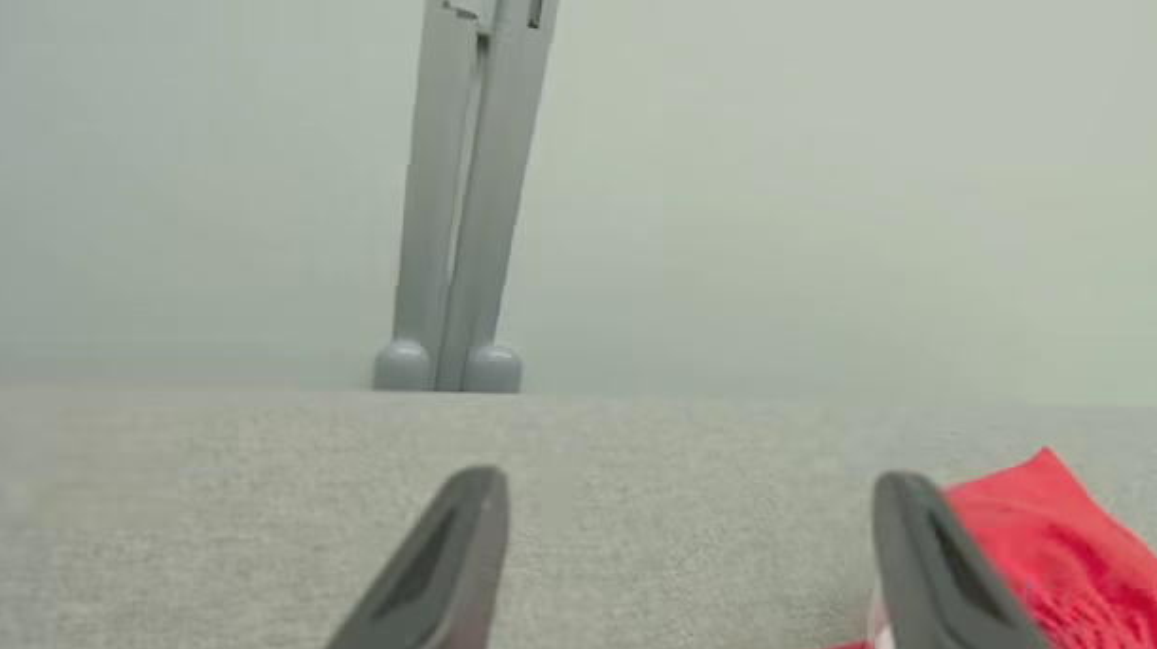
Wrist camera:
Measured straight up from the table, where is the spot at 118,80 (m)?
0.033

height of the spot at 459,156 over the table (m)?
0.017

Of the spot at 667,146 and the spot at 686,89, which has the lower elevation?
spot at 667,146

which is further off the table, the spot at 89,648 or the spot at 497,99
spot at 497,99

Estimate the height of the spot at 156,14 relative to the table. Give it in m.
0.072

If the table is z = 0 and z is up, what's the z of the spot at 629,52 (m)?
0.101

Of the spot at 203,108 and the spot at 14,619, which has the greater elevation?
spot at 203,108

